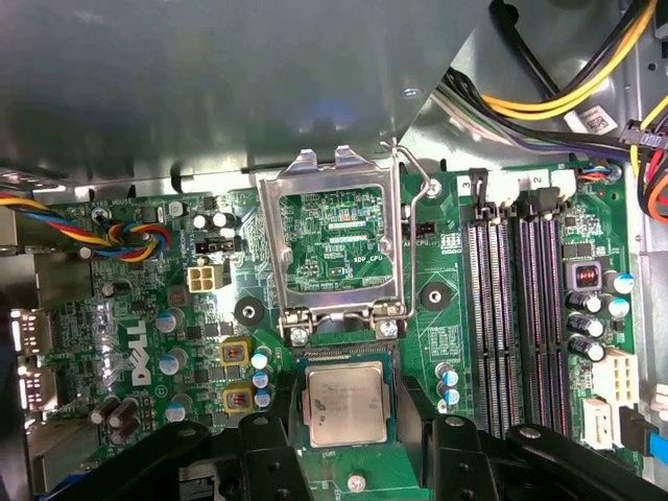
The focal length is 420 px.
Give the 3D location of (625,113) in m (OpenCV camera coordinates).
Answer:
(0.125, -0.062, 0.174)

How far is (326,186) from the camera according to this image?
14.3 centimetres

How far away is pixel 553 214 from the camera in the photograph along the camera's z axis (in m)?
0.161

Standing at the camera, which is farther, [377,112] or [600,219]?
[600,219]

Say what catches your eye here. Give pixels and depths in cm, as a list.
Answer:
- socket [364,351]: 16.5 cm
- cpu [344,405]: 16.2 cm
- green board [136,312]: 16.8 cm

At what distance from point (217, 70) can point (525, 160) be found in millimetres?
141

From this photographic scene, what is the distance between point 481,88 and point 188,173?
12.9 cm

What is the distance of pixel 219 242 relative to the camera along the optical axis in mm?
162

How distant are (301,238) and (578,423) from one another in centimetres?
13.7

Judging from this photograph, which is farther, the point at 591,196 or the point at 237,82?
the point at 591,196

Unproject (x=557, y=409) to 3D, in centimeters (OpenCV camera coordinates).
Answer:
(9.0, 6.0, 16.3)

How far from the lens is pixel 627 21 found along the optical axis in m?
0.114

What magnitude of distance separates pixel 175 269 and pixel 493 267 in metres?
0.127

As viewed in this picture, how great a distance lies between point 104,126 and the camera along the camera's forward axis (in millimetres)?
103

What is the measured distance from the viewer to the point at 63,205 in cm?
16.7

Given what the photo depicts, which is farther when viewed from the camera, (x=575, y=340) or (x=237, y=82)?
(x=575, y=340)

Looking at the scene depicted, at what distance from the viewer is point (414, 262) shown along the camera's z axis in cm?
15.7

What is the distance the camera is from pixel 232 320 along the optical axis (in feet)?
0.550
